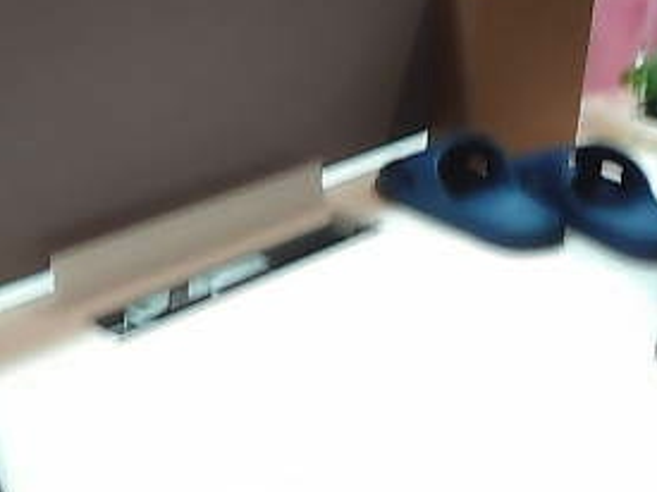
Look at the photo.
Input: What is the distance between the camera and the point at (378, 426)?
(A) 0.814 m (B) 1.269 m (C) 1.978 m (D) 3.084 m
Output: A
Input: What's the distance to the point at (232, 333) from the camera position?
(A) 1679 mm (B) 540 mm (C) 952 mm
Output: C
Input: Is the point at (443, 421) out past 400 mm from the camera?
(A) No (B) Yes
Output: B
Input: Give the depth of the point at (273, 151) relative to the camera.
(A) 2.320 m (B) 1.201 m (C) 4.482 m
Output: B
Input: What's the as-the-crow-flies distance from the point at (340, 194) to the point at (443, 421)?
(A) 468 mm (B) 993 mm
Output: A
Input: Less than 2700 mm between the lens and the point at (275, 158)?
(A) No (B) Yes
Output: B
